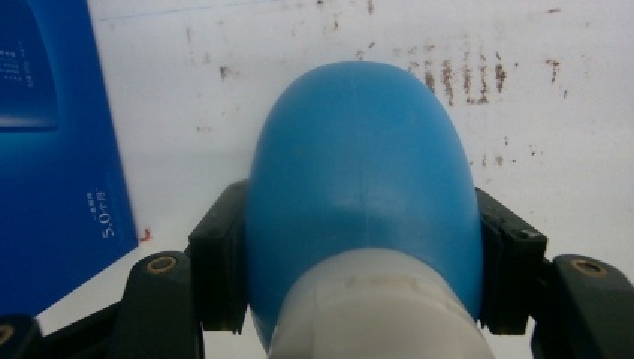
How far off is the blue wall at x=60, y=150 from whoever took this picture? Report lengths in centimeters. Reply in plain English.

The camera is 18.0 centimeters from the blue wall at x=60, y=150.

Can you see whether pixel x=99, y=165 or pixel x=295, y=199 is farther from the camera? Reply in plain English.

Pixel x=99, y=165 lies farther out.

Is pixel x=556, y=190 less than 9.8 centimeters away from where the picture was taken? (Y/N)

N

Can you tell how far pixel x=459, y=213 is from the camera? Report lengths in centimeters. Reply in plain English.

Close to 7.8 centimeters.

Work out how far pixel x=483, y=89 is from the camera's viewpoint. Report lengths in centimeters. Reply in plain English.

Around 21.2 centimeters.

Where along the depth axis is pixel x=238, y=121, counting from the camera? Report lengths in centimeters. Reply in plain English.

Roughly 22.4 centimeters from the viewpoint.

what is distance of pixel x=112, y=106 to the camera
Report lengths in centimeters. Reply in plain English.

That's 22.4 centimeters.

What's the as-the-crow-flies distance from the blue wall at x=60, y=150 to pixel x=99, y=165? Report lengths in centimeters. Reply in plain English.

About 3.0 centimeters.

